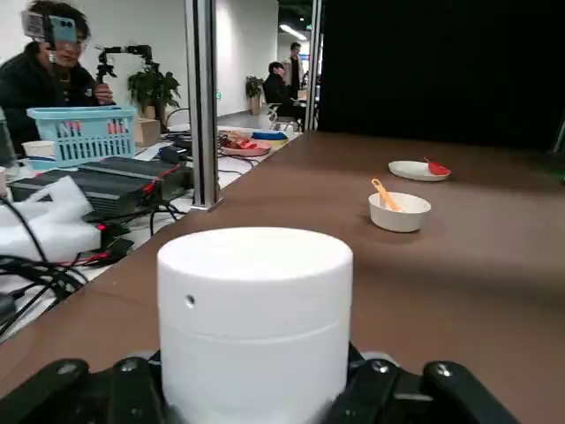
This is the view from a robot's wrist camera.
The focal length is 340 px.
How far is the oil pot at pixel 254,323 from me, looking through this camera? Somewhere near 3.2 in.
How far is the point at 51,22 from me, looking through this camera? Somewhere near 45.5 in.
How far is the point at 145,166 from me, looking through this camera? Somewhere near 31.7 in.
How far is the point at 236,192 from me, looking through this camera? Somewhere near 33.0 in.
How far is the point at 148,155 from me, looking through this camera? Somewhere near 44.6 in.
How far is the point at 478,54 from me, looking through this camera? Somewhere near 59.2 in.
